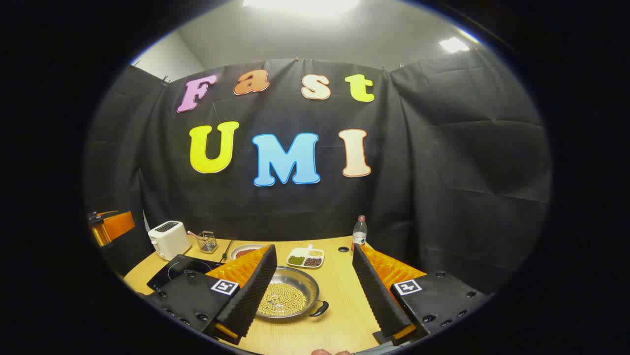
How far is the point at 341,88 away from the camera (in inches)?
32.43

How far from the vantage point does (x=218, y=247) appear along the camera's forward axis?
0.64 m

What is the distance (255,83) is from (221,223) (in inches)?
37.57

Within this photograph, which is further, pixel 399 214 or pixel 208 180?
pixel 399 214

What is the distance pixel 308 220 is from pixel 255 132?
23.89 inches

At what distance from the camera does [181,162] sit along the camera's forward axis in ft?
2.25

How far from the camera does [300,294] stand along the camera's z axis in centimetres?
37.9

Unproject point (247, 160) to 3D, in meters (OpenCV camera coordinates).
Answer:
(-0.360, -0.124, 0.763)

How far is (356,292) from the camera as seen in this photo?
0.39m

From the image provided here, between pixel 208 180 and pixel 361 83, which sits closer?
pixel 208 180

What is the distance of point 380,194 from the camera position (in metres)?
0.87

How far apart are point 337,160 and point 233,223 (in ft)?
2.29

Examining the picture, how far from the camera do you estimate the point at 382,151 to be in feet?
2.87

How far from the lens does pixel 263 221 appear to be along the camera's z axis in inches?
31.46

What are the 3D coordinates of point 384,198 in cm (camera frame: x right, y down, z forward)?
(40.2, 11.3, 86.9)

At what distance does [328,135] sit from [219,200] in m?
0.73
